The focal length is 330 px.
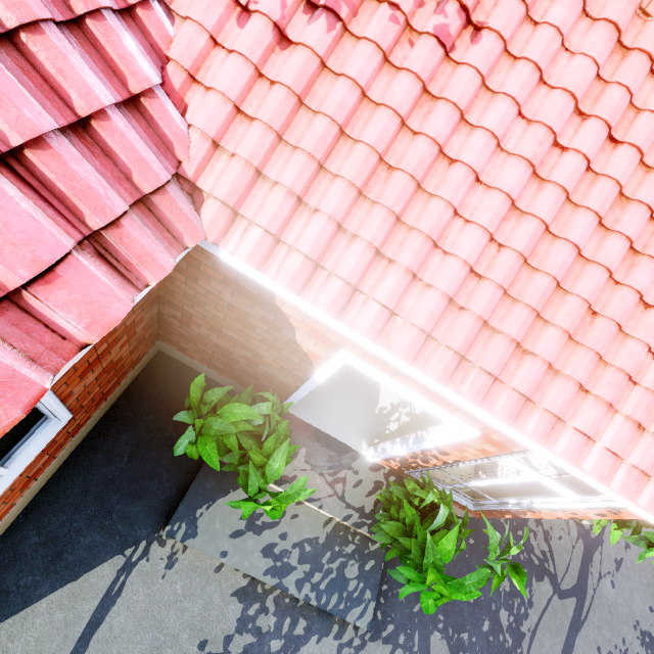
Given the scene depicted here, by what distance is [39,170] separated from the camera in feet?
5.08

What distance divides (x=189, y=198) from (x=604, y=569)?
9.75 m

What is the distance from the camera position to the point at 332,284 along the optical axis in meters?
2.37

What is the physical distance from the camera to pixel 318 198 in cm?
233

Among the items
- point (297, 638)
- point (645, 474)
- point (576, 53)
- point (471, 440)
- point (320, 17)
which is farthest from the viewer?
point (297, 638)

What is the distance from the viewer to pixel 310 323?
3.13 m

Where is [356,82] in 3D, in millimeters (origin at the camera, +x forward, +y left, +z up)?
(2213, -197, 1656)

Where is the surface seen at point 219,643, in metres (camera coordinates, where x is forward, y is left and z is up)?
(3.80, 1.25, -3.68)

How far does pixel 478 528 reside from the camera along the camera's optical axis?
5863 millimetres

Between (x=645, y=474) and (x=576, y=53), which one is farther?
(x=645, y=474)

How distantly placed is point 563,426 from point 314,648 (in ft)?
13.5

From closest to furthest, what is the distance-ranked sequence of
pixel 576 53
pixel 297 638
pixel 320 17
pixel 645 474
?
1. pixel 320 17
2. pixel 576 53
3. pixel 645 474
4. pixel 297 638

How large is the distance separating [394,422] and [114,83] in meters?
5.51

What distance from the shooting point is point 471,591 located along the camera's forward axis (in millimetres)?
3150

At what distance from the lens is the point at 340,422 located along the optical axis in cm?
533

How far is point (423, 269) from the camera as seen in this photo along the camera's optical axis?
2.46 meters

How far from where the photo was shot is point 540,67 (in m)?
2.31

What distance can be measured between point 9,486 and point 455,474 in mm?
5996

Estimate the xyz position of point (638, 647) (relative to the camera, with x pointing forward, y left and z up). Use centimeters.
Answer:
(609, -579, -596)

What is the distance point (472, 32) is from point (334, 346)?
2651 millimetres

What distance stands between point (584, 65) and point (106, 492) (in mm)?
6207

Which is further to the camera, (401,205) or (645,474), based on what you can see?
(645,474)
